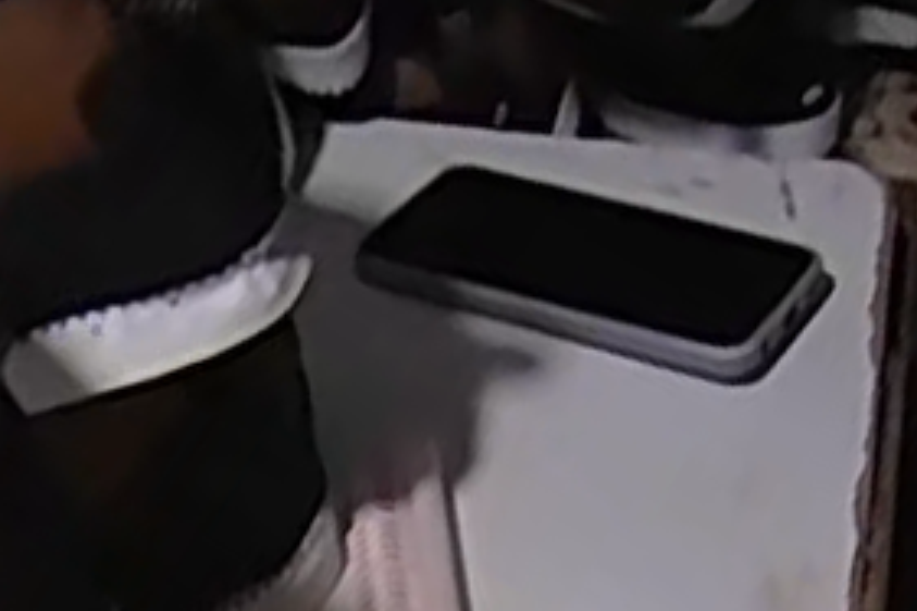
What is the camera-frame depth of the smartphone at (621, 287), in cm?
73.2
